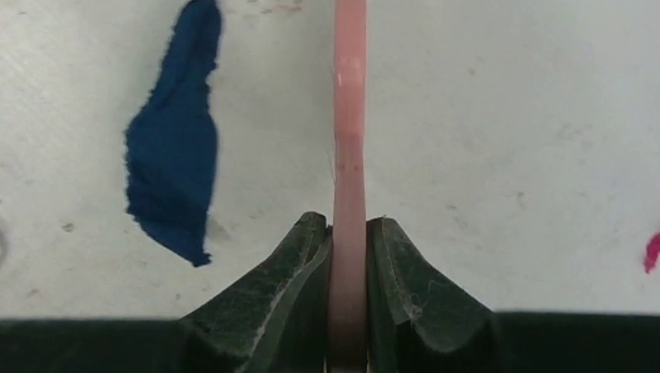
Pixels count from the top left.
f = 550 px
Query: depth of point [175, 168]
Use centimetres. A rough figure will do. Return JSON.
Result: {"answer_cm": 29}
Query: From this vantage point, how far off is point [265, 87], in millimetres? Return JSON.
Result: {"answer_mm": 291}
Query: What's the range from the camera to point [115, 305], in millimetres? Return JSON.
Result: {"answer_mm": 319}
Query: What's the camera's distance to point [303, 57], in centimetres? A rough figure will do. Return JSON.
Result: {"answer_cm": 29}
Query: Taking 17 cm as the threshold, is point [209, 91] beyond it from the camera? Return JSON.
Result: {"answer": true}
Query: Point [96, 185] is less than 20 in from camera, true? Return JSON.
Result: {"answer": true}
